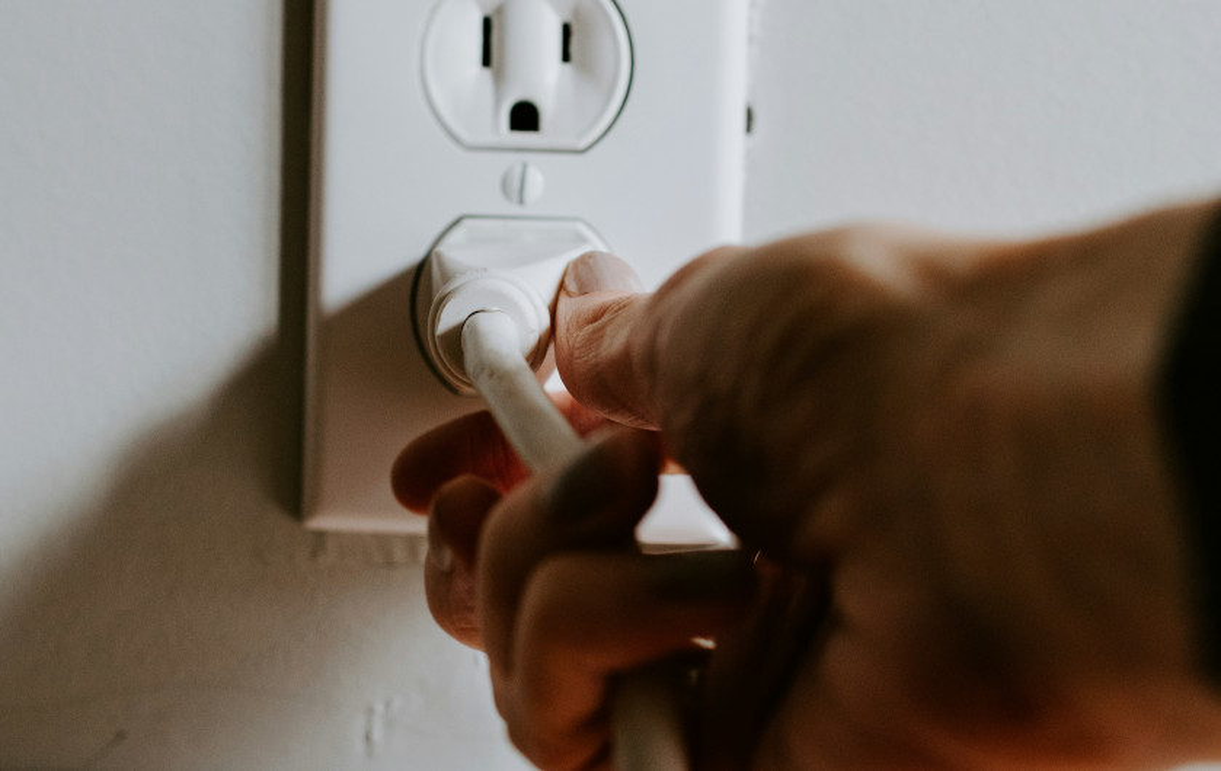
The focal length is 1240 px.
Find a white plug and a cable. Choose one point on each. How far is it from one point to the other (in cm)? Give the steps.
White plug: at (494, 285), depth ≈ 19.2 cm
Cable: at (515, 392), depth ≈ 15.9 cm
Difference in the image plane ≈ 1.7 cm
Depth difference = 19.2 - 15.9 = 3.3 cm
Straight-line distance = √(difference in the image plane² + depth difference²) = √(1.7² + 3.3²) = 3.7 cm
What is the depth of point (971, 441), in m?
0.115
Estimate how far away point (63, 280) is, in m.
0.214
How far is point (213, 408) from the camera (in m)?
0.217
